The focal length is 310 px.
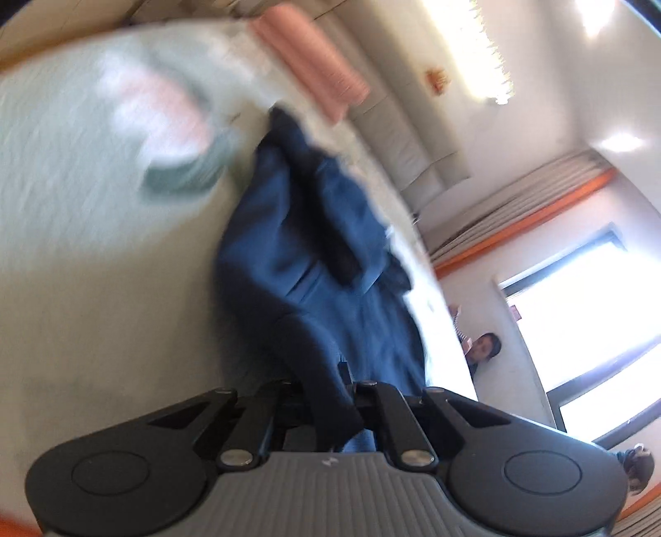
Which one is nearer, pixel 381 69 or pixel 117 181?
pixel 117 181

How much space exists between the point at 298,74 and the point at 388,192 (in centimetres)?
89.2

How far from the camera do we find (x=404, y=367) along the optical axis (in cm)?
49.6

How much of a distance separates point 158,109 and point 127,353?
0.233 m

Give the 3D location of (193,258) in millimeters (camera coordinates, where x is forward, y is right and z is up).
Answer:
(199, -93, 23)

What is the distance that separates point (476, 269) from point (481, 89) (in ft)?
4.918

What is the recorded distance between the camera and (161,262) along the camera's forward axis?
0.566 feet

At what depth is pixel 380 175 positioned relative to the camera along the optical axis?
5.852ft

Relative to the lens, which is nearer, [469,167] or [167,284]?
[167,284]

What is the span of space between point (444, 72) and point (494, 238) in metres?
1.404

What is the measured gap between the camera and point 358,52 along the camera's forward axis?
1394mm

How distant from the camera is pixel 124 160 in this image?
170 mm

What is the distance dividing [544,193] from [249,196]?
2806mm

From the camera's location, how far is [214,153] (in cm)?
28.0

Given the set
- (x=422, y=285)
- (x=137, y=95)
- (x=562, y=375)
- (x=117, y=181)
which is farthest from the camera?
(x=562, y=375)

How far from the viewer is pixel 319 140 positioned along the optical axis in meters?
0.806

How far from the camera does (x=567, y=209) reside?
6.632ft

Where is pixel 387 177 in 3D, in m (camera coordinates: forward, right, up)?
(2.066, 0.420, 0.819)

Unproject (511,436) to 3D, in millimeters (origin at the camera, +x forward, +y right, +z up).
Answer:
(61, 45, -36)

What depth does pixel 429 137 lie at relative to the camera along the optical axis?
1897 mm

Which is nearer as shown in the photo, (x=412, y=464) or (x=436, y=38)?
(x=412, y=464)

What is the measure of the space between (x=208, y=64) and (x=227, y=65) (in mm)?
97

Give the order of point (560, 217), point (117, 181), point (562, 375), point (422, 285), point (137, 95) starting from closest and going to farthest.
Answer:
point (117, 181), point (137, 95), point (422, 285), point (562, 375), point (560, 217)
